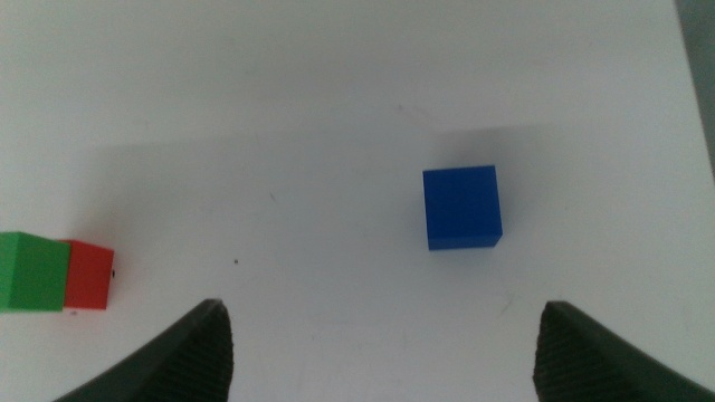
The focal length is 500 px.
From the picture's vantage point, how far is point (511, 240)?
37.2 cm

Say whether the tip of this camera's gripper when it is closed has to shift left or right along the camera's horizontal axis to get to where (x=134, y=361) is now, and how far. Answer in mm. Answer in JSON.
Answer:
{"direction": "left", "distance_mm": 45}

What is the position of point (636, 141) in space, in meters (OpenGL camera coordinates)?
(0.207, 0.044, -0.378)

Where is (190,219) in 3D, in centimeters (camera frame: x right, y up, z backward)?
(-13.8, -1.6, -42.0)

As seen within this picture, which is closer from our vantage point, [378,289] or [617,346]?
[617,346]

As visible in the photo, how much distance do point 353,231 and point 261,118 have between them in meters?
0.13

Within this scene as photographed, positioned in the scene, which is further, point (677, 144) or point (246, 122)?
point (246, 122)

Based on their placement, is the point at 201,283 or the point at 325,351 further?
the point at 201,283

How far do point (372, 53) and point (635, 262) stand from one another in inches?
10.27

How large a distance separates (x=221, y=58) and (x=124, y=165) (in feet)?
0.42

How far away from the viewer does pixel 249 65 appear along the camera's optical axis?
0.45m

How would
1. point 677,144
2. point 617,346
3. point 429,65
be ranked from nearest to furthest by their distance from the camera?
point 617,346 < point 677,144 < point 429,65

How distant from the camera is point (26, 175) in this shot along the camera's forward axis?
454 mm

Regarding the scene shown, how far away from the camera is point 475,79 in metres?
0.41

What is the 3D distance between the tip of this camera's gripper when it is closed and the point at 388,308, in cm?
25.9

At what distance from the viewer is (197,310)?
10.8 cm

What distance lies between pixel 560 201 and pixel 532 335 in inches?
3.92

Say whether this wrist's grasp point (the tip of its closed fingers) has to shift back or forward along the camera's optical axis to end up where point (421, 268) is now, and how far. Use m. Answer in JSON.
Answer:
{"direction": "forward", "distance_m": 0.258}

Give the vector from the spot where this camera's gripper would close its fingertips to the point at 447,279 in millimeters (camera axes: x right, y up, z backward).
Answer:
(60, -27, -253)

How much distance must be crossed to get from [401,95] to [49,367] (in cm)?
35.5

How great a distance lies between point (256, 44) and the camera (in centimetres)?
45.5

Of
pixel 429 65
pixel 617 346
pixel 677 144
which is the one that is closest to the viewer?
pixel 617 346

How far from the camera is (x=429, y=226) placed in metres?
0.34

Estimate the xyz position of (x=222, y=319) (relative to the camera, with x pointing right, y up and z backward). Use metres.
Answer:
(-0.030, -0.026, -0.112)

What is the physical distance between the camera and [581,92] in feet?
1.30

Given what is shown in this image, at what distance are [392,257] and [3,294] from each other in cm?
25.7

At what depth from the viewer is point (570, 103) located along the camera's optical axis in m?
0.39
